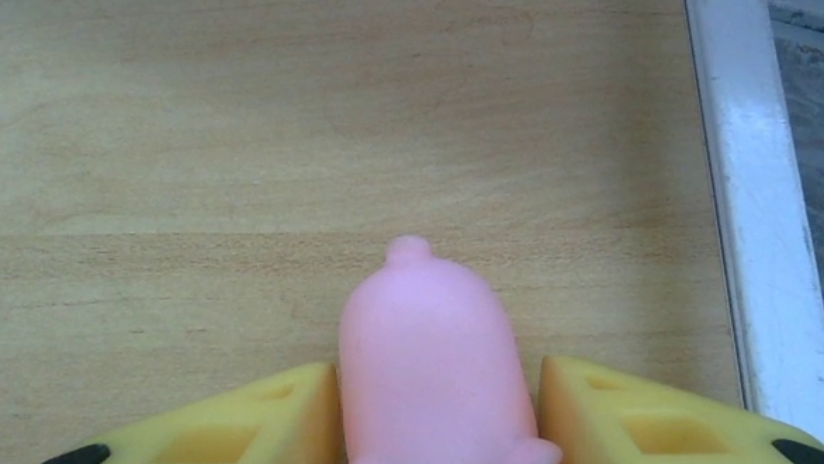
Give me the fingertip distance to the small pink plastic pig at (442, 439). About 2.0 centimetres
